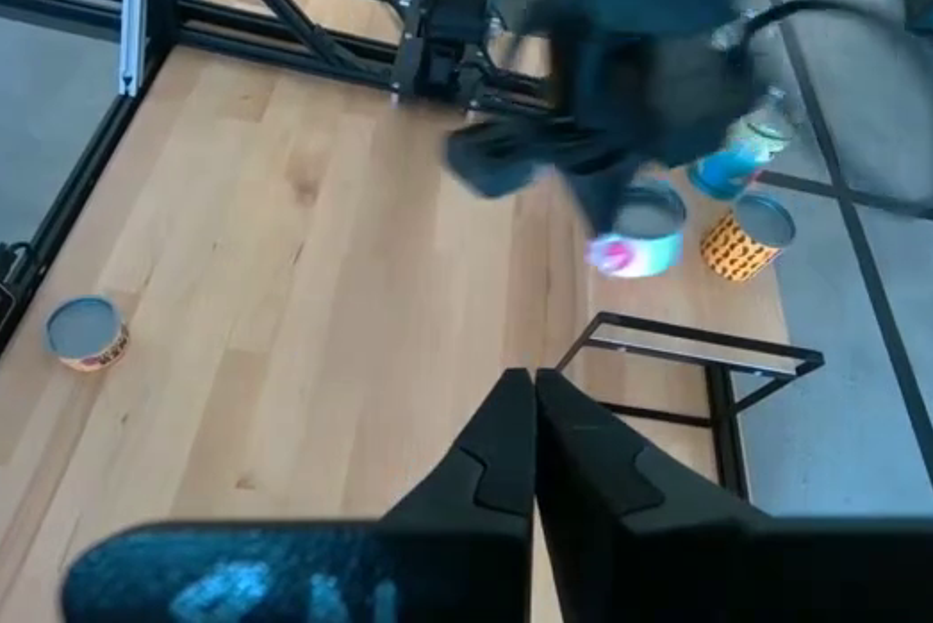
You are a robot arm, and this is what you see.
Looking at this picture, how long is the can seen at (751, 232) in inches? Digits only. 3.3
What's the can seen at (751, 232)'s width in inches? Digits only. 2.2
